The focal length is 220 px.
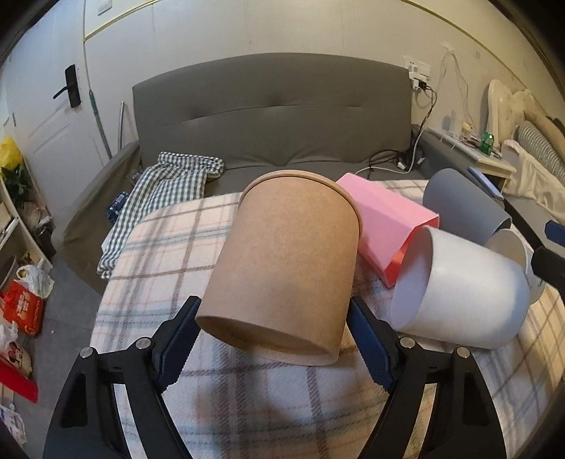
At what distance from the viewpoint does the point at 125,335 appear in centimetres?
13.3

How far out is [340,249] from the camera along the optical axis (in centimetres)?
10.2

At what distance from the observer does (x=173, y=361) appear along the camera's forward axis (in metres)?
0.070

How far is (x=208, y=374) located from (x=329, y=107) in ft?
2.778

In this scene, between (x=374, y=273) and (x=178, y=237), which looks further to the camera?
(x=178, y=237)

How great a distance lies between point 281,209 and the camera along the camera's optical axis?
0.342ft

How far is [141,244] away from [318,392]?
220 millimetres

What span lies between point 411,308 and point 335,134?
2.596ft

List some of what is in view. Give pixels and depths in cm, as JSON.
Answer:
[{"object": "plaid-covered table", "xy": [170, 240], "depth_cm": 21.2}, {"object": "brown paper cup", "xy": [286, 268], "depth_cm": 8.6}]

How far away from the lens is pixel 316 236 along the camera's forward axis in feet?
0.319

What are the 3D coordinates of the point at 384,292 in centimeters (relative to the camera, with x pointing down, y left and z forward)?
(4.0, -8.7, 15.3)

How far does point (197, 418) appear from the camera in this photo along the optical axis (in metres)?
0.093

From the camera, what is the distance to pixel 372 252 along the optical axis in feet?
0.474

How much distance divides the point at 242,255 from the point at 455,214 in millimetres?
205

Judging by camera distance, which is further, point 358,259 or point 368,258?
point 358,259

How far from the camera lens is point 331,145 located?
2.503ft

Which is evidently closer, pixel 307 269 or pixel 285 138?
pixel 307 269

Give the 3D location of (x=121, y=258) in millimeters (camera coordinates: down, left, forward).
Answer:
(18, 167, 195)
